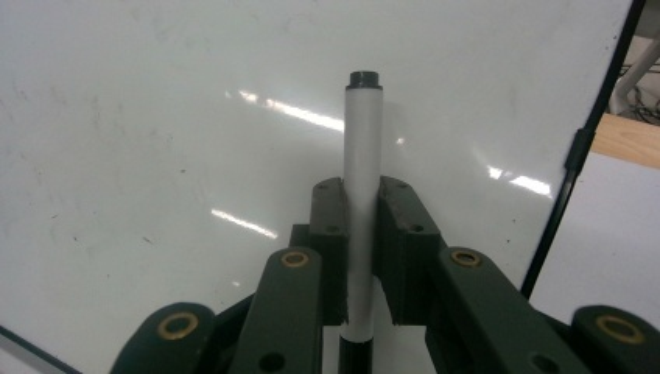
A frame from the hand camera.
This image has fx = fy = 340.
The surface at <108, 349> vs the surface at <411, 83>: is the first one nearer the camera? No.
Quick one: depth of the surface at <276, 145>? 0.12m.
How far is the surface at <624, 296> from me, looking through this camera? 0.20m.
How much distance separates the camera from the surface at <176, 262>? 0.13m.
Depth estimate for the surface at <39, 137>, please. 0.14m.
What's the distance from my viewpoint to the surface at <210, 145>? 0.13m.
